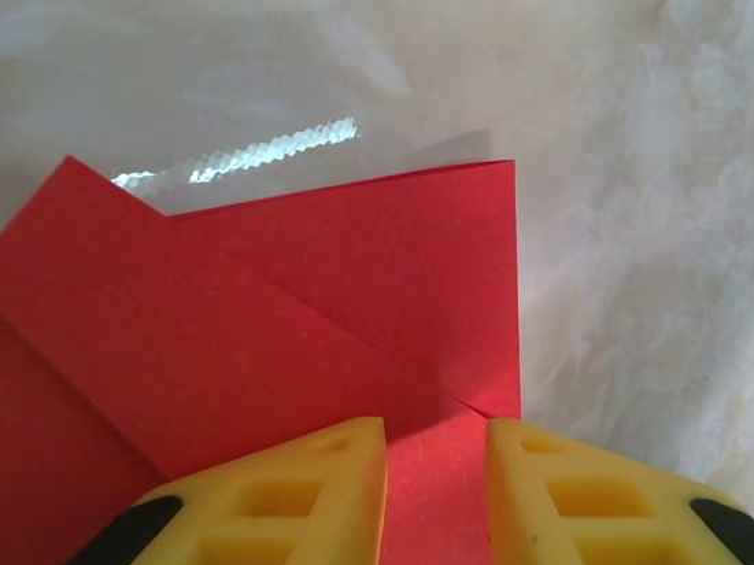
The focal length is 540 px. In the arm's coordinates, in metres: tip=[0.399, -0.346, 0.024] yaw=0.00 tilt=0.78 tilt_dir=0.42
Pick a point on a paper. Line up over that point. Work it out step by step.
Paper: at (199, 340)
Going straight down, the gripper lands at: (419, 434)
Gap right in the image ≈ -0.036 m
Gap up in the image ≈ 0.025 m
Image right, in the arm's axes = (cos(yaw), sin(yaw)) = (cos(0.00), sin(0.00)) = (1.000, 0.000)
Image up, in the arm's axes = (-sin(yaw), cos(yaw)) = (0.000, 1.000)
Move = gap right · image right + gap up · image up = -0.036 · (1.000, 0.000) + 0.025 · (0.000, 1.000) = (-0.036, 0.025) m
Goal = tip + move = (0.399, -0.346) + (-0.036, 0.025) = (0.363, -0.321) m
Distance to move = √((-0.036)² + 0.025²) = 0.044 m
Lined up before moving (within 0.02 m)? 0.044 ≥ 0.02, so no
